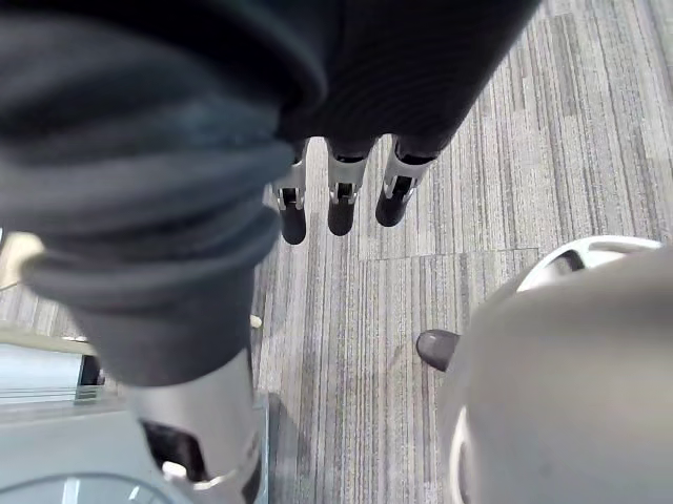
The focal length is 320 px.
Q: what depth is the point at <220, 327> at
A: The camera sees the point at <220, 327> at a depth of 62 millimeters.
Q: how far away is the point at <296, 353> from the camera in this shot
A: In camera coordinates, the point at <296, 353> has a depth of 643 millimeters.
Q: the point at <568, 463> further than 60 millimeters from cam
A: Yes
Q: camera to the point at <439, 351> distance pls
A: Along the camera's viewing axis, the point at <439, 351> is 518 millimeters out.
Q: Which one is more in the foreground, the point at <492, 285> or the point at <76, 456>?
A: Of the point at <492, 285> and the point at <76, 456>, the camera is closer to the point at <76, 456>.
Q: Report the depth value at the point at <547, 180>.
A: In camera coordinates, the point at <547, 180> has a depth of 546 millimeters.
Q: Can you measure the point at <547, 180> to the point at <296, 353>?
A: The distance of the point at <547, 180> from the point at <296, 353> is about 556 millimeters.
